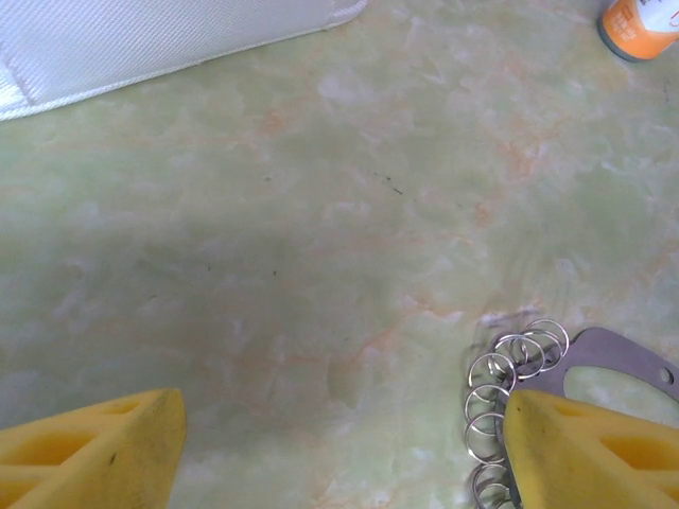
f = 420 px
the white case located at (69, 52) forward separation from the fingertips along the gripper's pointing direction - 113 mm
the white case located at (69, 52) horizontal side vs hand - left
